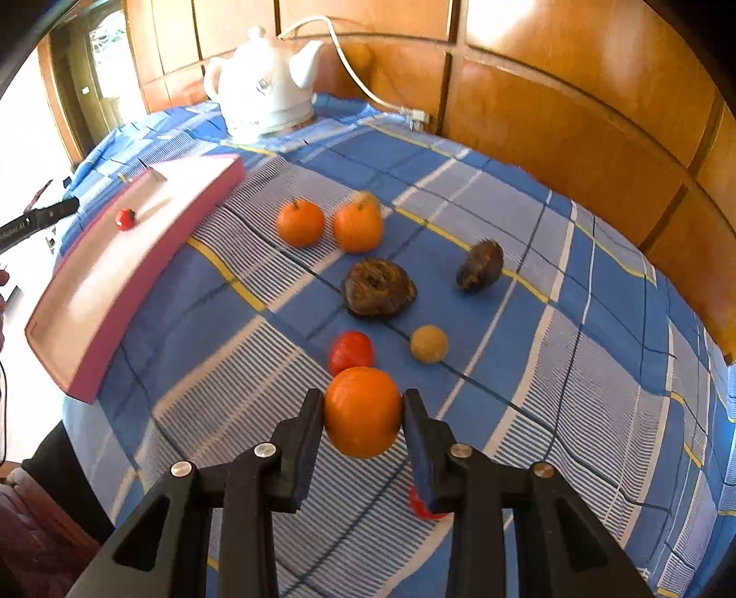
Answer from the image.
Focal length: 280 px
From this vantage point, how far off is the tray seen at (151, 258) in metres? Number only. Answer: 0.186
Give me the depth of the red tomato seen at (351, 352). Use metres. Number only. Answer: 0.158
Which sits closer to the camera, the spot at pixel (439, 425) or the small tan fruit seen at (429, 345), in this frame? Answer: spot at pixel (439, 425)
